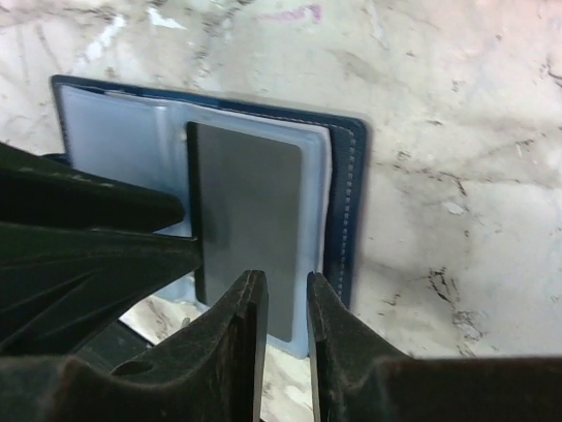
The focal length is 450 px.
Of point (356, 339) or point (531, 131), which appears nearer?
point (356, 339)

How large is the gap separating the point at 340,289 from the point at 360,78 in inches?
3.06

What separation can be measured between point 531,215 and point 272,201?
87 mm

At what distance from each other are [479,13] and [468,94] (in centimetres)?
2.1

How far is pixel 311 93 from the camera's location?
153 millimetres

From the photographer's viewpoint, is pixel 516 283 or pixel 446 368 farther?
pixel 516 283

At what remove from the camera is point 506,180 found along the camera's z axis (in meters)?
0.129

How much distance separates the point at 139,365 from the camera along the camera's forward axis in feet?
0.239

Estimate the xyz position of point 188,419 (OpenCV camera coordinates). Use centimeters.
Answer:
(-1.1, 2.5, 5.4)

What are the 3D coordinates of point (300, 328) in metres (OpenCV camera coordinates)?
(0.008, 0.049, 0.186)

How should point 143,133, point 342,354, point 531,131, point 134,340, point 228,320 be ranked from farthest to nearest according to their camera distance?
point 134,340, point 143,133, point 531,131, point 228,320, point 342,354

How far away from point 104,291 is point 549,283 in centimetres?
14.8

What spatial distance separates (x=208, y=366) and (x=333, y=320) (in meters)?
0.034

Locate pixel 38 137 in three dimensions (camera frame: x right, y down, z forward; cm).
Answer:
(-13.2, -4.0, 25.1)

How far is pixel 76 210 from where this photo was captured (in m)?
0.173

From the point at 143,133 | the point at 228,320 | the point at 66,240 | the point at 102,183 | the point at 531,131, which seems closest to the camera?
the point at 228,320

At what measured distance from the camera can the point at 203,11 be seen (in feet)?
0.545

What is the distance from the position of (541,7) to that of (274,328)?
149mm

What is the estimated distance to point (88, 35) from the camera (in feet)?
0.665

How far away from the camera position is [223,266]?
0.638ft

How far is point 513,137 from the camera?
12.4 cm

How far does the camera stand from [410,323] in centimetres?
16.3

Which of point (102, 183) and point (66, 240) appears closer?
point (66, 240)
